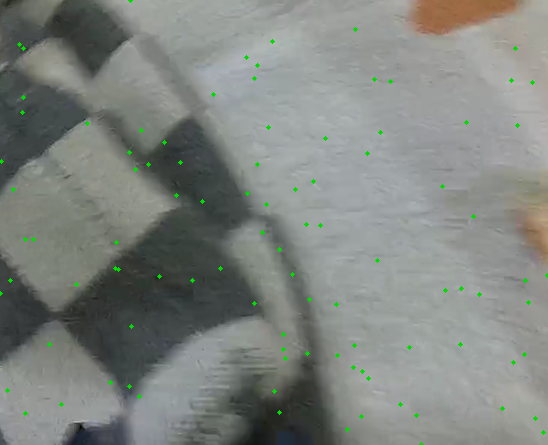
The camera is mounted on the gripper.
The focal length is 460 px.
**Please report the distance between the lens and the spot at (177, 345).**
The camera is 14.3 cm from the spot at (177, 345).

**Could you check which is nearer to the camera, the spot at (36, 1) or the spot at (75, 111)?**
The spot at (75, 111) is the nearer one.

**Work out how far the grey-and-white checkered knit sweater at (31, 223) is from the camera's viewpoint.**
15.1 cm, roughly.

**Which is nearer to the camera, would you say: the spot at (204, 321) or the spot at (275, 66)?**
That's the spot at (204, 321).

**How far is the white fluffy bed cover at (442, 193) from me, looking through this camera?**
Around 15.7 cm.

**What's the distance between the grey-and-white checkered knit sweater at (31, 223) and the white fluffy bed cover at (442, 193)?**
Just about 14.8 cm.

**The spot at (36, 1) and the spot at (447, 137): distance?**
Looks like 20.2 cm.

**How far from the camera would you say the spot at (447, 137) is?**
16.1 cm, roughly.

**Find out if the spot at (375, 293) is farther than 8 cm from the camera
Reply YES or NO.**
YES.

